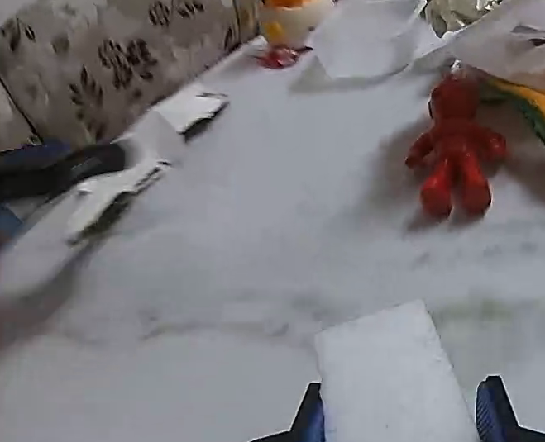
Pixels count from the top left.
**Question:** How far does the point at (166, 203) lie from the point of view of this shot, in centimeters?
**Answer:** About 30 cm

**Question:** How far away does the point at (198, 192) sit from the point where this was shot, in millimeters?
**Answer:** About 296 mm

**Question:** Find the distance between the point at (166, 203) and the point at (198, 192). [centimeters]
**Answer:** About 2 cm

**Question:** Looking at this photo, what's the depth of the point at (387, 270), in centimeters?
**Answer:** About 20 cm

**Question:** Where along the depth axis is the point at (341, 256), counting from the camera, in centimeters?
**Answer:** About 21 cm

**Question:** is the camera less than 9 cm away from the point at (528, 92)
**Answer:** No

